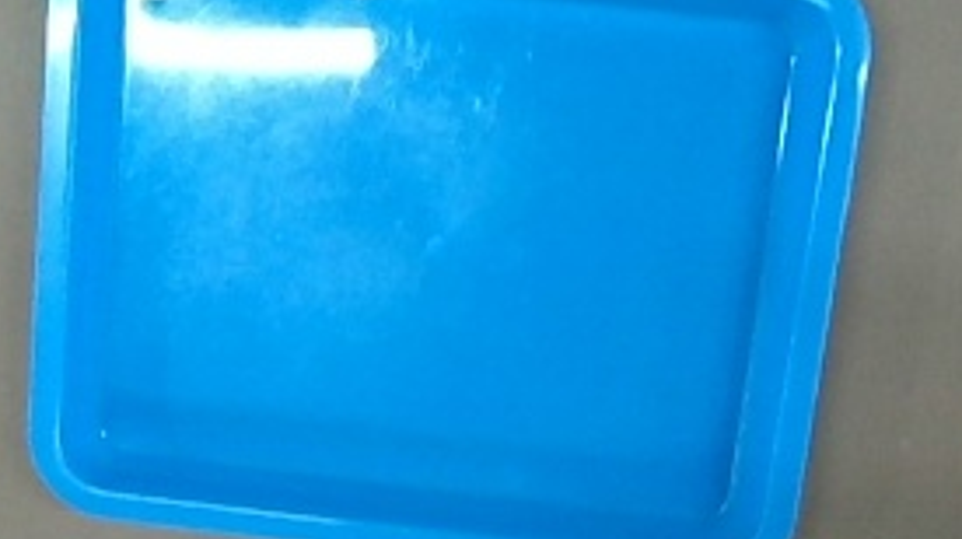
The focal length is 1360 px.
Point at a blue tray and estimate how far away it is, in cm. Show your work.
Position in the image: (442, 229)
Opposite edges: (43, 191), (832, 284)
Size in pixels = sqrt((832 - 43)^2 + (284 - 191)^2) = 794 px
Real size ≈ 33.1 cm
Depth = focal length * real size / size in pixels = 1360 * 33.1 / 794 = 56.7 cm
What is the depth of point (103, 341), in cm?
60.1
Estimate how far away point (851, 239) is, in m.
0.583
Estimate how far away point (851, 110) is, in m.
0.545
